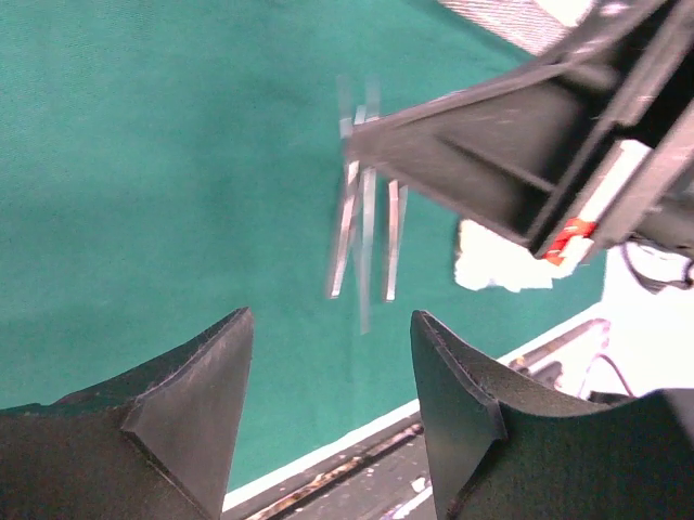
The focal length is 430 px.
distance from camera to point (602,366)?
I'd say 76.1 centimeters.

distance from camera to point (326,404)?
I'd say 31.5 centimeters.

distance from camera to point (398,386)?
I'd say 37.0 centimeters.

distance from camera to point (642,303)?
I'd say 70.7 centimeters.

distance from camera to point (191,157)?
I'd say 22.3 centimeters.

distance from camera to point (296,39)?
I'd say 25.5 centimeters.

